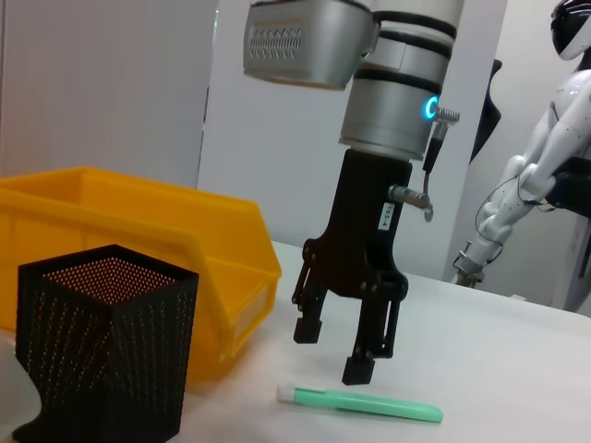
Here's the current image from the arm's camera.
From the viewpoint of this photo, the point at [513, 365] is 553 mm away.
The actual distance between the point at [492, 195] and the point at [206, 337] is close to 1799 mm.
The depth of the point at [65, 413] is 309 mm.
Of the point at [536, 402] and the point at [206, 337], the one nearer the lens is the point at [206, 337].
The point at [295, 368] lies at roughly 473 mm from the camera.
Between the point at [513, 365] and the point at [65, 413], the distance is 420 mm.
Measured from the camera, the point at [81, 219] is 406 mm away.
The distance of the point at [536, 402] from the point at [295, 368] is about 208 mm.
